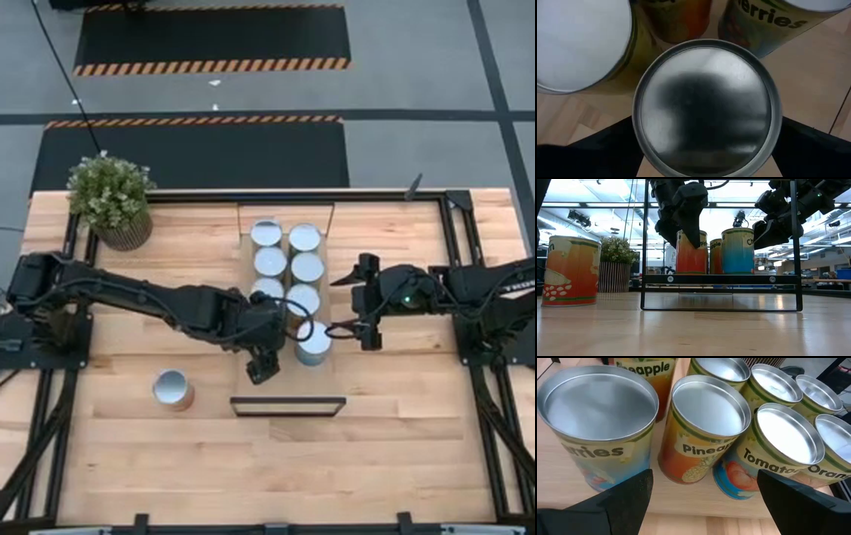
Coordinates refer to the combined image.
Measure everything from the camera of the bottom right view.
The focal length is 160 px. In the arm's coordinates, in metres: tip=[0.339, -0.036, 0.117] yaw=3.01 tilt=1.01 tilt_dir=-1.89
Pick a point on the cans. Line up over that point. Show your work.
Cans: at (703, 426)
Where the gripper would land: (681, 506)
Offset right in the image ≈ -0.008 m (measured in the arm's xy plane; from this camera angle, the point appears right of the landing spot)
Offset up in the image ≈ 0.028 m
Image right, in the arm's axes = (cos(yaw), sin(yaw)) = (cos(3.01), sin(3.01)) = (-0.991, 0.131)
Image up, in the arm's axes = (-sin(yaw), cos(yaw)) = (-0.131, -0.991)
Move = offset right × image right + offset up × image up = -0.008 × (-0.991, 0.131) + 0.028 × (-0.131, -0.991) = (0.004, -0.029) m
Goal = tip + move = (0.339, -0.036) + (0.004, -0.029) = (0.343, -0.065) m
Distance to move = √(0.004² + (-0.029)²) = 0.029 m
Lined up before moving (within 0.02 m)? 0.029 ≥ 0.02, so no
